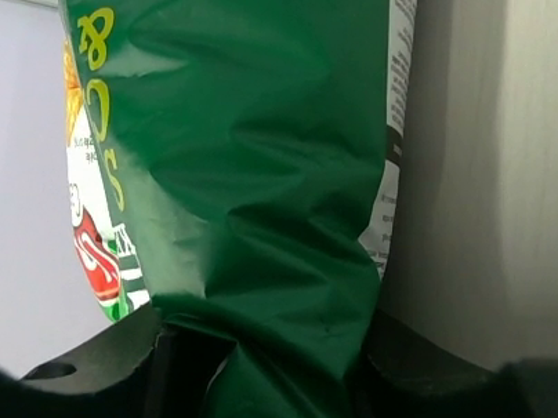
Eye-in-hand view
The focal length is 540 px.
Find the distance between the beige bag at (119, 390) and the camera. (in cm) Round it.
beige bag not visible
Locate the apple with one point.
no apple in view
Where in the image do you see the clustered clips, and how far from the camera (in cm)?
no clustered clips visible
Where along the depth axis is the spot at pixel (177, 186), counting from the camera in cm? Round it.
approx. 9 centimeters
